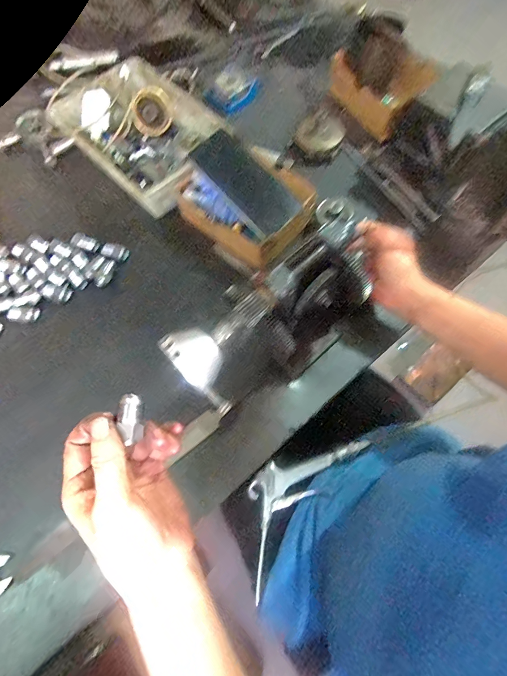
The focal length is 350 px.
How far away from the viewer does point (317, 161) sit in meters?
0.563

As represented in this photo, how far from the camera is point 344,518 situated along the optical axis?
0.450 m

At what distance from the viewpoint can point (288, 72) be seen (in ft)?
2.223

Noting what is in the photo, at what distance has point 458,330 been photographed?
1.280 ft

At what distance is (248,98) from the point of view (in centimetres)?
60.8

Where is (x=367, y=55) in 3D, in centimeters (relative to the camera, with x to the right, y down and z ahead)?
(18.1, -44.9, 55.7)

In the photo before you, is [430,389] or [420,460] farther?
[430,389]

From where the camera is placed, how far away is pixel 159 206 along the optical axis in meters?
0.511

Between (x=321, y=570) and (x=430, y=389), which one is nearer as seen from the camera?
(x=321, y=570)

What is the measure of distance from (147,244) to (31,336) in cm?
19.9

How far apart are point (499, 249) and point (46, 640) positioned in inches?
29.26

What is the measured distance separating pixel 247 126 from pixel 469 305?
0.491 m

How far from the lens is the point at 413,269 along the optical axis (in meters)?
0.390

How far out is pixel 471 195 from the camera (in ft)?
1.585

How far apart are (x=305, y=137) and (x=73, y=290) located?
42.0 centimetres

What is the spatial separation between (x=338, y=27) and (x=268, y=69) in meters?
0.153

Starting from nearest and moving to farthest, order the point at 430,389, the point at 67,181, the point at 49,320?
1. the point at 49,320
2. the point at 67,181
3. the point at 430,389

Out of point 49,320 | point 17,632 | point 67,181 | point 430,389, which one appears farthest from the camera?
point 430,389

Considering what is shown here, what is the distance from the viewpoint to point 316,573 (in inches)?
16.67

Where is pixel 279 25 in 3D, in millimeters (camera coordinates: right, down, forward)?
(53, -625, 700)

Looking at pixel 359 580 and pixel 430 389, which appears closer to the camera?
pixel 359 580

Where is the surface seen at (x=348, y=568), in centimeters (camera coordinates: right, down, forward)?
(11.2, 27.2, 41.3)

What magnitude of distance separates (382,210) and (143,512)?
1.689 feet
